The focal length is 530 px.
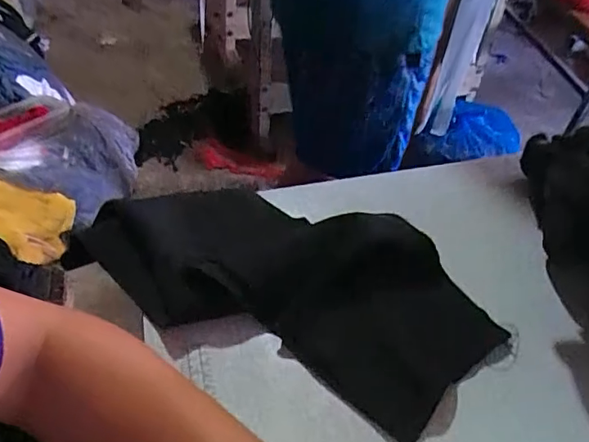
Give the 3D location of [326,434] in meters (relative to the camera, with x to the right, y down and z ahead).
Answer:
(0.023, 0.152, 0.372)

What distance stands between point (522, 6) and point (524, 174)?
7.394ft

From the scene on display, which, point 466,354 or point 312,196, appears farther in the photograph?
point 312,196

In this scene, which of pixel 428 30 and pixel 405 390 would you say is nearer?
pixel 405 390

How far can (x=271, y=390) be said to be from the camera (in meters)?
0.393

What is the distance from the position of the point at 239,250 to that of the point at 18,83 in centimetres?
140.6

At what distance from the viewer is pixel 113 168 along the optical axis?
150.4cm

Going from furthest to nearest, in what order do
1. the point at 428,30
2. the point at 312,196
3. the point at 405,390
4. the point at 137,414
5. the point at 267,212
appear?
the point at 428,30
the point at 312,196
the point at 267,212
the point at 405,390
the point at 137,414

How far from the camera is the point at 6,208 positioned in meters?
1.206

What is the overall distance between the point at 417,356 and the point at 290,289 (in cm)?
11.1

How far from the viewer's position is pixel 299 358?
1.362 feet

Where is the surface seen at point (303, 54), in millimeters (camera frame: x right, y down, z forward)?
(18, -316, 1021)

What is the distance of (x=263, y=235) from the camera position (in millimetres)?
460

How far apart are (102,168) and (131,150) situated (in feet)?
0.496

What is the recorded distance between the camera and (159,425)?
31.2 cm

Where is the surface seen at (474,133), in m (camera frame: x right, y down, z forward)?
(0.547, -0.265, 1.616)

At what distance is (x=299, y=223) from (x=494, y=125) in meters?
1.287

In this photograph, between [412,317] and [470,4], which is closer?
[412,317]

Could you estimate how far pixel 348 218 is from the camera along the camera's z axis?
0.468 meters

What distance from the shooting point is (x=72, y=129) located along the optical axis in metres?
1.433

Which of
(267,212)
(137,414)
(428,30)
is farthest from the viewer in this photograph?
(428,30)

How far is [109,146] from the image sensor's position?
1493 mm

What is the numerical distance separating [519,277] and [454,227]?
10.4 centimetres
